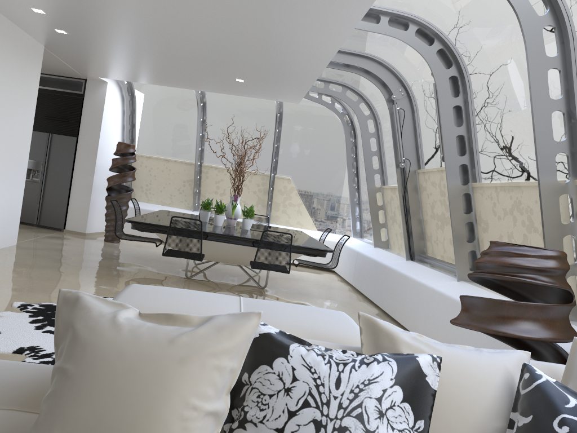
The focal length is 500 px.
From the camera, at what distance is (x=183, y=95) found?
389 inches

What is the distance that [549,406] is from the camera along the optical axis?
1279mm

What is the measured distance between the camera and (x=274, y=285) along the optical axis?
7.33m

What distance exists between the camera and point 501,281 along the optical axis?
3155 millimetres

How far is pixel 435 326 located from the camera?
193 inches

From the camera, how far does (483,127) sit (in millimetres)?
4809

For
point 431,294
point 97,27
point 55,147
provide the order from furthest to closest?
1. point 55,147
2. point 97,27
3. point 431,294

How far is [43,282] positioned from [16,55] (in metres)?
3.10

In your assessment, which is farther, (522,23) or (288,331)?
(522,23)

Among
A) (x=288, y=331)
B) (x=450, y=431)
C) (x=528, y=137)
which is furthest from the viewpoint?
(x=528, y=137)

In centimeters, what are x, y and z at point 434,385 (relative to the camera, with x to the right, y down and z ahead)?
(40, 46, 136)

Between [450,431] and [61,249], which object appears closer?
[450,431]

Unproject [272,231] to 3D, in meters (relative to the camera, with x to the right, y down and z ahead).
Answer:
(-0.18, 0.16, 5.47)

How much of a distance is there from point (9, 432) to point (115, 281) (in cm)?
467

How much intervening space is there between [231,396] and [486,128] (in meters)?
4.18

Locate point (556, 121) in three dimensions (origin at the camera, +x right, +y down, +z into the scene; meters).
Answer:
(2.01, -0.71, 3.74)

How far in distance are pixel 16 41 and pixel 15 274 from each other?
3.04 metres

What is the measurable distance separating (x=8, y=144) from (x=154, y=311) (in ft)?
19.7

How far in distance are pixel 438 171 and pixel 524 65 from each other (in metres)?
1.93

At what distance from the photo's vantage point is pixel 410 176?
6.52m

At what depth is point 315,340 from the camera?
62.8 inches

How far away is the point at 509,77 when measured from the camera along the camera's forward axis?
4.28 metres

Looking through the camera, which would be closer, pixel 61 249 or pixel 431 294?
pixel 431 294
